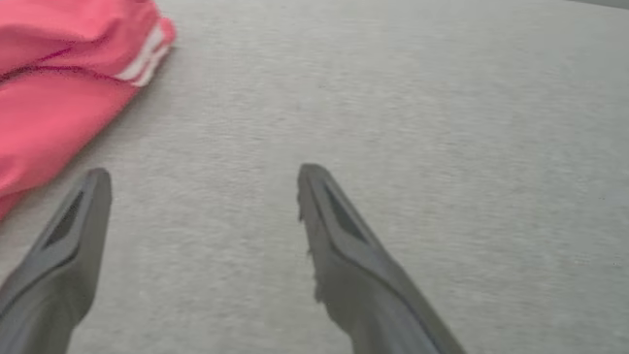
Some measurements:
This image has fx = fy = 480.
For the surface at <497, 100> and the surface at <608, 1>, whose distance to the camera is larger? surface at <608, 1>
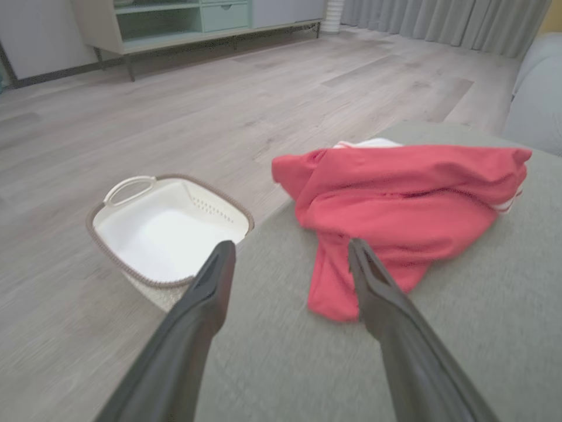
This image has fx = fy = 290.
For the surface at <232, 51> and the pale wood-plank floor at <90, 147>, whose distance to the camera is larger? surface at <232, 51>
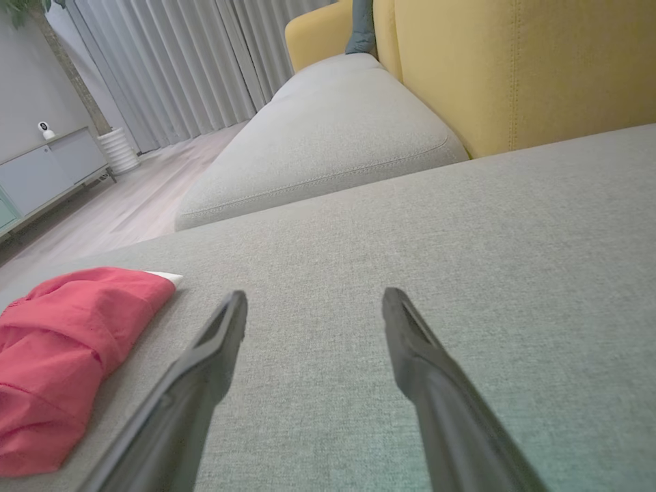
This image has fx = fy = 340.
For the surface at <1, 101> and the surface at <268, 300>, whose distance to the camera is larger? surface at <1, 101>
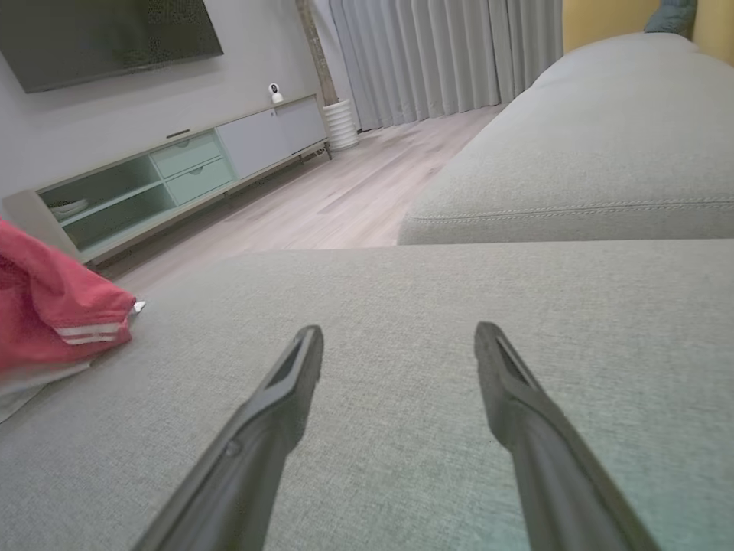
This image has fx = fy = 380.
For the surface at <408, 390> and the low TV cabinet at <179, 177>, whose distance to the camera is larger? low TV cabinet at <179, 177>
